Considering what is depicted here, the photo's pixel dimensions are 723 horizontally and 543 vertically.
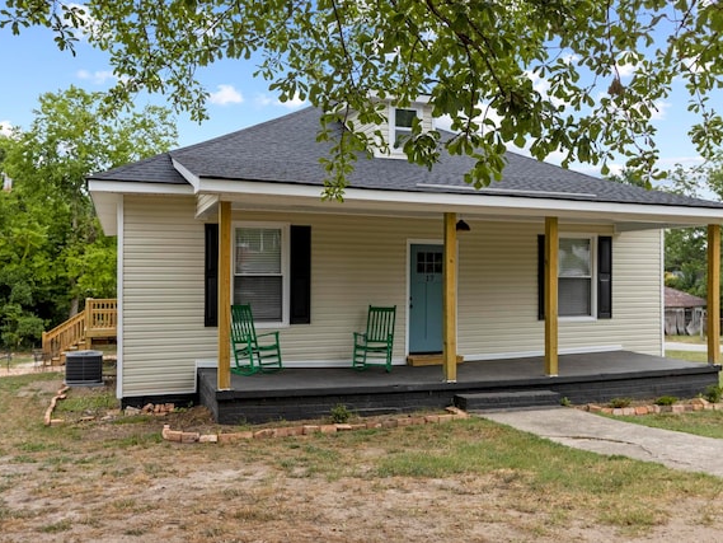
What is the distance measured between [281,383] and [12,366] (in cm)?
991

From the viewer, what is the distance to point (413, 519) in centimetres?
397

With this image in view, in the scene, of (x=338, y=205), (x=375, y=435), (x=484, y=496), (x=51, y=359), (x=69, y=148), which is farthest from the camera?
(x=69, y=148)

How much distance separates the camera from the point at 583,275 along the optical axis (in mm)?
10731

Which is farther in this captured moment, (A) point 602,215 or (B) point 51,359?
(B) point 51,359

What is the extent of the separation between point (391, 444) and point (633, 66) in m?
3.97

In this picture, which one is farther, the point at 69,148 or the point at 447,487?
the point at 69,148

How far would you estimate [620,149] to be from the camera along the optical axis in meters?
4.46

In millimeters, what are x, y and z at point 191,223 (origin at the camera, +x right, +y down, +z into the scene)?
(-2294, -651, 8482)

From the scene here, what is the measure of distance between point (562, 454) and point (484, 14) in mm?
3917

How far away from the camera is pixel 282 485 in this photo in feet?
15.7

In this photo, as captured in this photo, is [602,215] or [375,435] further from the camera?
[602,215]

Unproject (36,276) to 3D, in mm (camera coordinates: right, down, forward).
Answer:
(-9812, 154, 19028)

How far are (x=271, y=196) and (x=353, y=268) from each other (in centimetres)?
259

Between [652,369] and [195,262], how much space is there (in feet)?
21.5

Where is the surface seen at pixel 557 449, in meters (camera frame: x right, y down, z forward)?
(1.79, 1.63, 5.73)

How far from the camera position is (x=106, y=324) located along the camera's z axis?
50.4ft

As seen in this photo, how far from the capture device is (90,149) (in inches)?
799

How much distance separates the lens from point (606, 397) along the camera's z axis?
27.9 ft

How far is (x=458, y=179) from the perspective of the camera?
880cm

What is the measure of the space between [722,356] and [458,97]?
627 inches

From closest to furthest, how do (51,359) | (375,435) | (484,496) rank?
(484,496)
(375,435)
(51,359)

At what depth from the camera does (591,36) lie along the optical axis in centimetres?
406
